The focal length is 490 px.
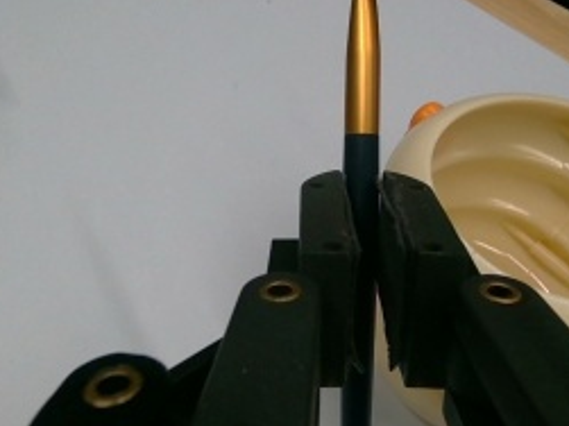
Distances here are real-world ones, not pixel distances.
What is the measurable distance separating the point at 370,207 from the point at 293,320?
0.139 feet

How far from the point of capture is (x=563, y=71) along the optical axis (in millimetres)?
336

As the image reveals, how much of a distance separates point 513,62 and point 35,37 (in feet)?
1.12

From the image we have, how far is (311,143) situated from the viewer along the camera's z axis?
0.29m

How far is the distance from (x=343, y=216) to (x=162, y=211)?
19.3 centimetres

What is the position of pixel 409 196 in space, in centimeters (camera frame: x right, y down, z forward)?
(2.4, -0.3, 9.4)

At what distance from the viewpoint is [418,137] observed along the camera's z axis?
6.15 inches

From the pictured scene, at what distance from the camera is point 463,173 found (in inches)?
7.73

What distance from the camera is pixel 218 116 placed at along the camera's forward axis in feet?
1.01

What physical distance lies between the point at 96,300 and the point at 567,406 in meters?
0.22

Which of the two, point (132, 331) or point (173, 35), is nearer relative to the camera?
point (132, 331)

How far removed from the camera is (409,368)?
0.08 m

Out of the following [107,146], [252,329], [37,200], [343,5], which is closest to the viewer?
[252,329]

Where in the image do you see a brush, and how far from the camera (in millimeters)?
[361,50], 95 millimeters

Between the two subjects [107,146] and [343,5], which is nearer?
[107,146]

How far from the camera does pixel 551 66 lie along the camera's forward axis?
33.8 cm

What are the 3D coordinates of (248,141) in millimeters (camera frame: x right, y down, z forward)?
(-21, -43, 294)

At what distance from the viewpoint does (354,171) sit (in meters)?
0.10
